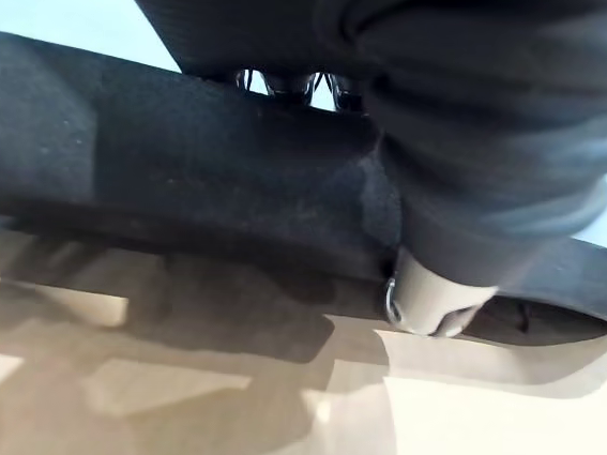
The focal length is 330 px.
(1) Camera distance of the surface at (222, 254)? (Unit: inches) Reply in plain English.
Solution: Roughly 4.2 inches from the viewpoint.
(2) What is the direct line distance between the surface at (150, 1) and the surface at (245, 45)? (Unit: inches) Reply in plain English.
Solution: I get 0.8 inches.
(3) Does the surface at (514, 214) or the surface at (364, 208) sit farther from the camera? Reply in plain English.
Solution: The surface at (364, 208), by depth.
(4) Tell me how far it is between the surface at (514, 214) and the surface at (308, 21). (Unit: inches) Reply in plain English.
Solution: I'd say 2.0 inches.
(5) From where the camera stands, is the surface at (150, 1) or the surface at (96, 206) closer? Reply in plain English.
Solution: The surface at (150, 1) is in front.
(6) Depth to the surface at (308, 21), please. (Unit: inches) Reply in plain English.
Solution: Looks like 2.5 inches.
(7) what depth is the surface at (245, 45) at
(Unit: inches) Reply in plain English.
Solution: Around 3.2 inches.
